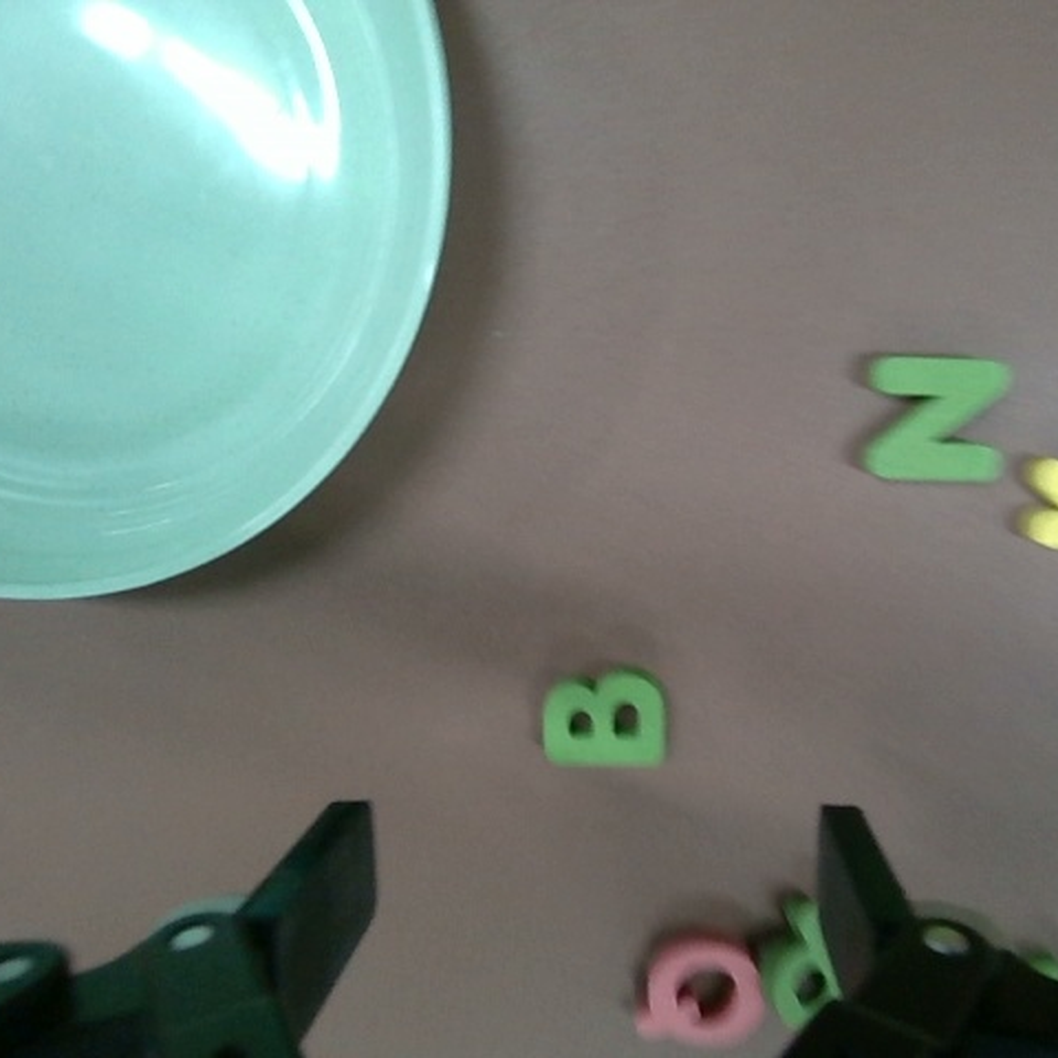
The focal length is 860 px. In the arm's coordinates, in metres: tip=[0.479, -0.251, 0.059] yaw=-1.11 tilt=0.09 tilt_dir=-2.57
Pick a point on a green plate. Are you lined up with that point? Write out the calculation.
Green plate: at (192, 192)
Going straight down, the gripper lands at: (607, 732)
Gap right in the picture ≈ -0.092 m
Gap up in the picture ≈ 0.137 m
Picture right, in the arm's axes = (cos(yaw), sin(yaw)) = (cos(-1.11), sin(-1.11)) = (0.445, -0.896)
Picture up, in the arm's axes = (-sin(yaw), cos(yaw)) = (0.896, 0.445)
Move = gap right × picture right + gap up × picture up = -0.092 × (0.445, -0.896) + 0.137 × (0.896, 0.445) = (0.082, 0.143) m
Goal = tip + move = (0.479, -0.251) + (0.082, 0.143) = (0.561, -0.108) m
Distance to move = √(0.082² + 0.143²) = 0.165 m
Lined up (within 0.02 m)? 0.165 ≥ 0.02, so no
